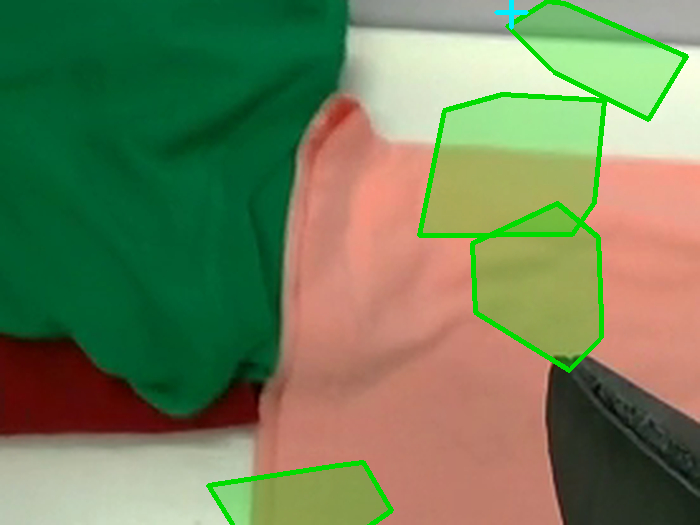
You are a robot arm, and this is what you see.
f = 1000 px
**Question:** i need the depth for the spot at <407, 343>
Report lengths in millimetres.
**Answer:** 432 mm

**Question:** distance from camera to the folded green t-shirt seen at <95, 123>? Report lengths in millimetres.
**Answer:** 394 mm

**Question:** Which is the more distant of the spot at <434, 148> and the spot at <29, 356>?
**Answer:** The spot at <434, 148>

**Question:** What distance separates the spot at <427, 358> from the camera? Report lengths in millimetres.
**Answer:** 429 mm

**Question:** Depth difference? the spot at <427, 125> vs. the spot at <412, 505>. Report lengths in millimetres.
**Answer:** 82 mm

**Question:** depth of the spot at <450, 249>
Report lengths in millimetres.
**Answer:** 452 mm

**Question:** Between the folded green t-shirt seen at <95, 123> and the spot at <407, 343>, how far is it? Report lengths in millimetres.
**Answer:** 161 mm

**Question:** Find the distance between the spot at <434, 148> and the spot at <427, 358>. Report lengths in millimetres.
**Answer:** 107 mm

